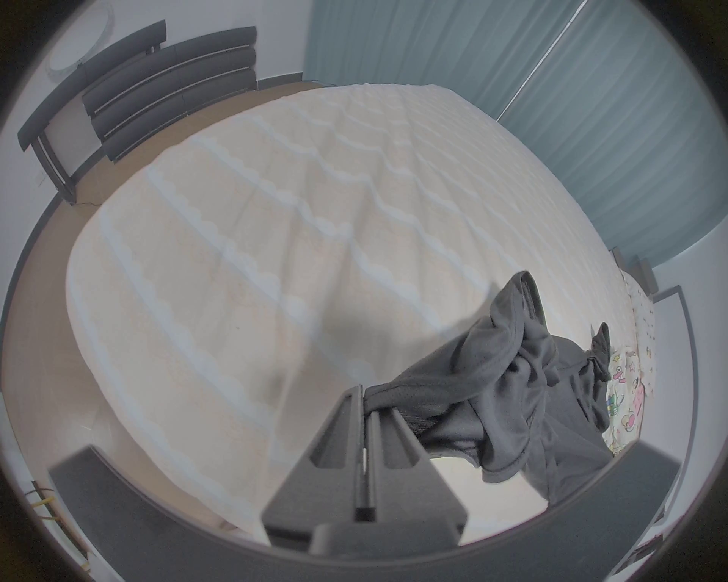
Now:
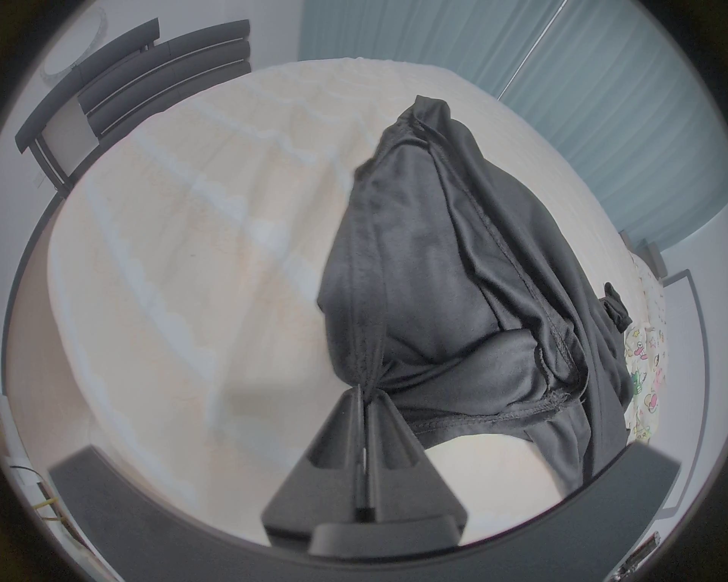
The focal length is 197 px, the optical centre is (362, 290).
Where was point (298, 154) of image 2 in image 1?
[318, 225]
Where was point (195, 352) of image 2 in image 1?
[252, 407]
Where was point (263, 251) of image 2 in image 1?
[299, 327]
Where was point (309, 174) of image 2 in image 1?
[329, 249]
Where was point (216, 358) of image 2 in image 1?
[270, 411]
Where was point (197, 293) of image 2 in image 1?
[248, 362]
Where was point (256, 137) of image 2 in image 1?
[276, 200]
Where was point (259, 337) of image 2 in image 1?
[302, 395]
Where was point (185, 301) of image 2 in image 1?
[238, 368]
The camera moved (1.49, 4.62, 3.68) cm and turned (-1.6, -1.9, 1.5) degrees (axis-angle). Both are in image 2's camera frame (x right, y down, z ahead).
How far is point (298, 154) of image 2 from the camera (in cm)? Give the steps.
In image 1: (318, 225)
Lens distortion: too large to triangulate
Depth ≈ 13.5 cm
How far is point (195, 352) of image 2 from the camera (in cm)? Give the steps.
In image 1: (252, 407)
Lens distortion: too large to triangulate
Depth ≈ 7.7 cm
